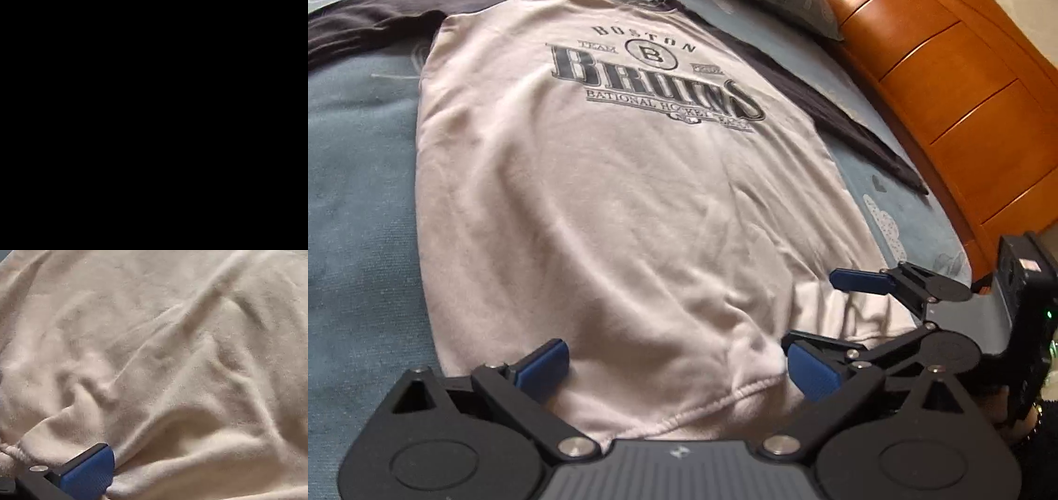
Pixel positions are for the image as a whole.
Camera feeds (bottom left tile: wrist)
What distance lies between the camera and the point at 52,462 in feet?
0.511

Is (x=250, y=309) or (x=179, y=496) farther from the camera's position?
(x=250, y=309)

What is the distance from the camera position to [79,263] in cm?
27.5

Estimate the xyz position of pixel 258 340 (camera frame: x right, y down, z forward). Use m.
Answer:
(0.058, -0.019, 0.182)

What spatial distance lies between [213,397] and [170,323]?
0.057 metres

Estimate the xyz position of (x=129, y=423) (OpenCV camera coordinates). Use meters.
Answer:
(-0.012, 0.024, 0.167)

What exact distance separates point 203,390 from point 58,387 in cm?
8.5

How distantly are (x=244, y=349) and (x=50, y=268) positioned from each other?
0.181 m

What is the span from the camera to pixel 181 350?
18.9 cm

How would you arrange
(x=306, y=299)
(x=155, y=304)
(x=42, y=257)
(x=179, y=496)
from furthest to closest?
(x=42, y=257) → (x=155, y=304) → (x=306, y=299) → (x=179, y=496)

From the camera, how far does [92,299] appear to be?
241 millimetres

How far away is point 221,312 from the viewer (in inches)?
7.88

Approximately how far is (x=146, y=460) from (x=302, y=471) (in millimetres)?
70

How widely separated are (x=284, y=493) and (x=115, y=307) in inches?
6.36

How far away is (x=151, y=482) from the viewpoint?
0.143m

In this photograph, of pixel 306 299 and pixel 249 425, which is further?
pixel 306 299

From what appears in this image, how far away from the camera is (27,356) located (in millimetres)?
213

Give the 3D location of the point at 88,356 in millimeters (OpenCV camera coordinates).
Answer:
(-40, -11, 206)

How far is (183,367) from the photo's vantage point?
18.2cm

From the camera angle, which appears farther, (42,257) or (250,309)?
(42,257)

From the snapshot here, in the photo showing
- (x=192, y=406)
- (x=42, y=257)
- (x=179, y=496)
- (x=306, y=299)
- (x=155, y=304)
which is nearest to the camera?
(x=179, y=496)

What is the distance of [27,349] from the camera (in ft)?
0.713
